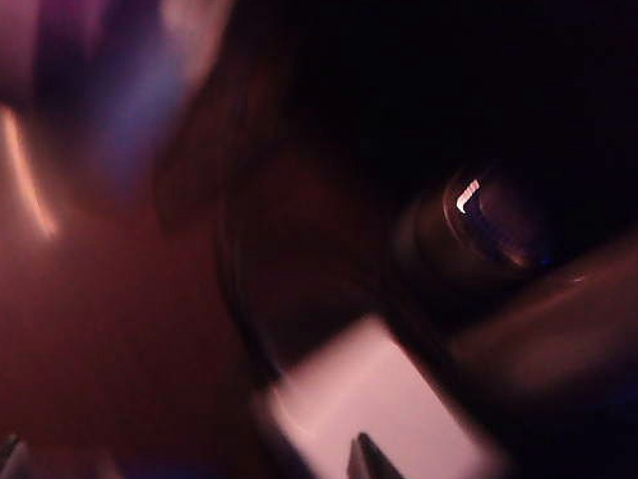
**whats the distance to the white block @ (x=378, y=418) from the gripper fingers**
18.8 cm, roughly.

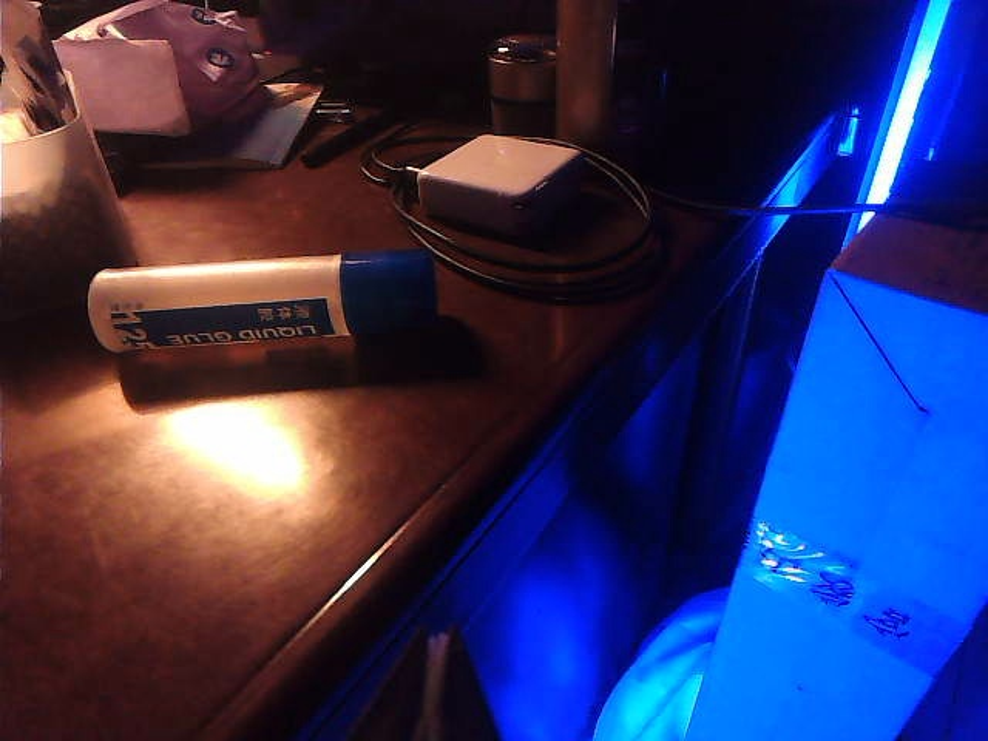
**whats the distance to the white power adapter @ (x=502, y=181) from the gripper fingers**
34.6 cm, roughly.

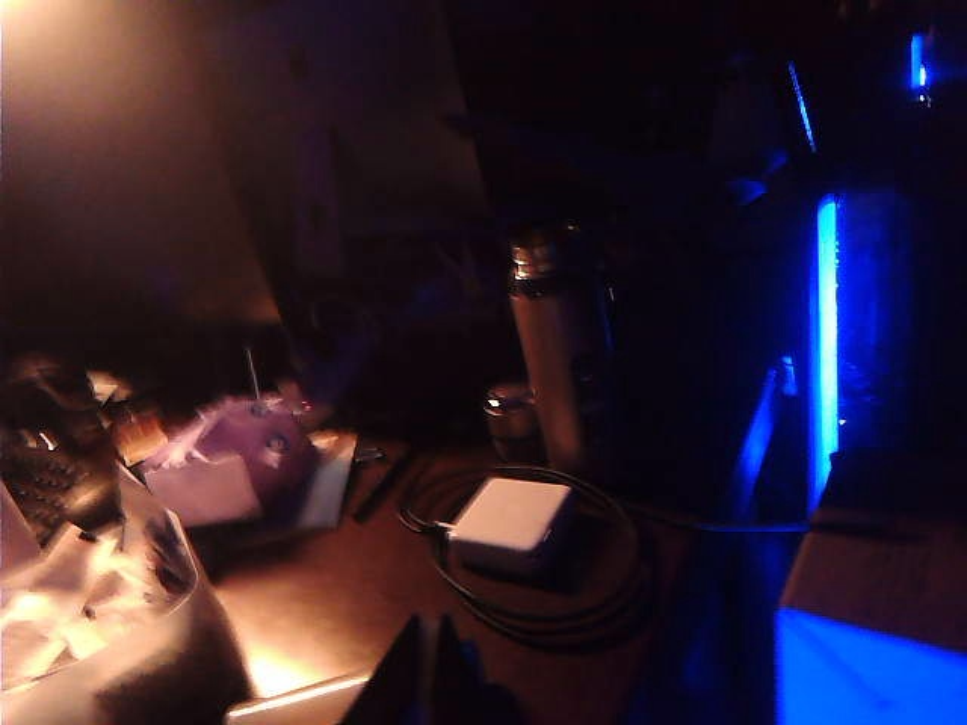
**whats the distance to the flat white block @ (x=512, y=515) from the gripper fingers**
44.5 cm, roughly.

